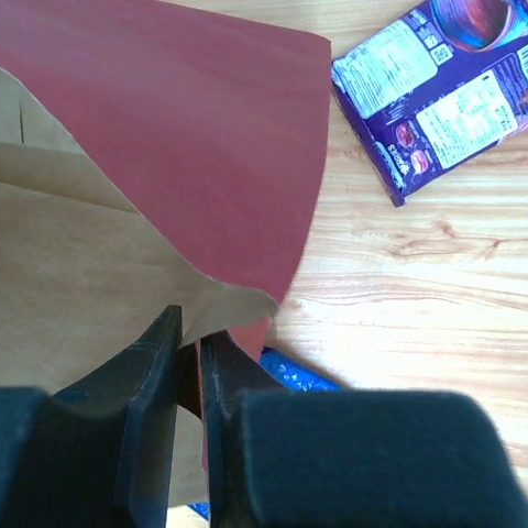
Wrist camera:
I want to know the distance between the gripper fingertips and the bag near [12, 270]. It's 22.9 centimeters.
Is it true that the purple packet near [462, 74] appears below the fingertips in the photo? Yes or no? No.
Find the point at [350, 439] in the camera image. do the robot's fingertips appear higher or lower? In the camera image, the robot's fingertips appear higher than the point at [350, 439].
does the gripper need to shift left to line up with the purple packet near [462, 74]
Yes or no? no
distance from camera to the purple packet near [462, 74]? Depth: 31.7 centimeters.
